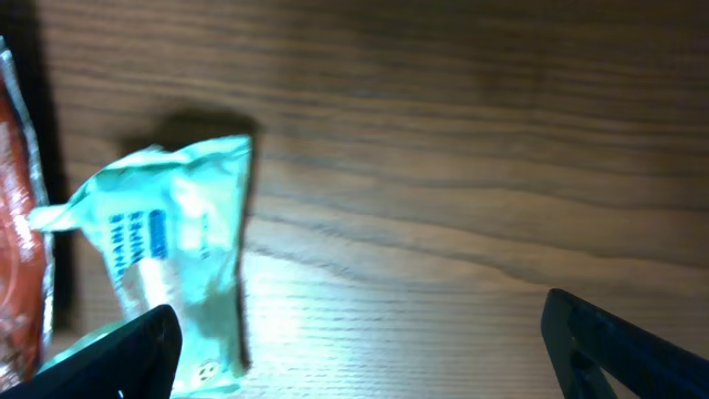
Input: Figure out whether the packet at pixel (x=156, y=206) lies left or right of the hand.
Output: left
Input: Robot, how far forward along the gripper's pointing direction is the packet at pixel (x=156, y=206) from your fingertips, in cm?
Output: 4.7
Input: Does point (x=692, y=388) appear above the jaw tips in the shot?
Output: no
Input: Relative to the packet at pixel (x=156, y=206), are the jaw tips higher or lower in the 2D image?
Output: lower
